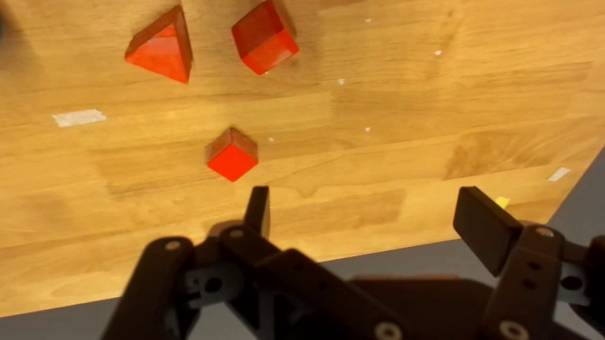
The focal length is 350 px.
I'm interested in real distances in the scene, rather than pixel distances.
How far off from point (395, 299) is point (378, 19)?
0.272m

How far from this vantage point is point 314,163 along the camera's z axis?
0.397 m

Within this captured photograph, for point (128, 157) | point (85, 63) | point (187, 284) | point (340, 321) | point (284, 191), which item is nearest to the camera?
point (340, 321)

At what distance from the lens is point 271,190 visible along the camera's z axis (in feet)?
1.365

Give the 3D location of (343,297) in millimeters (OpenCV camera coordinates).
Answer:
(9, 29, 79)

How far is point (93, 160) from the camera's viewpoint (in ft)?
1.148

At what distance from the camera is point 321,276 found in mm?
88

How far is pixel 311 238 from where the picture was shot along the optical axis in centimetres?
48.7

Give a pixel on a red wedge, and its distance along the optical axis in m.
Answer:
(162,49), 0.240 m

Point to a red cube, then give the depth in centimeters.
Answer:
(232, 157), 33.9 centimeters

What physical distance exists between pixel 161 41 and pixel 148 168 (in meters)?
0.170

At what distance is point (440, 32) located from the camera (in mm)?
318

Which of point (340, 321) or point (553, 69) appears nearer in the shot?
point (340, 321)

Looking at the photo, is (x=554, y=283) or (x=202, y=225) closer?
(x=554, y=283)

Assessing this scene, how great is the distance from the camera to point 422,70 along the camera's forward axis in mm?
341

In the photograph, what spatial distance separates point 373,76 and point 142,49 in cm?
20.3

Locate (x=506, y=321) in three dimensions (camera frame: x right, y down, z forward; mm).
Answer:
(42, 31, 71)

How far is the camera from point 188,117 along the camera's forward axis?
1.094 feet

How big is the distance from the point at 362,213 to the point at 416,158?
0.347 feet
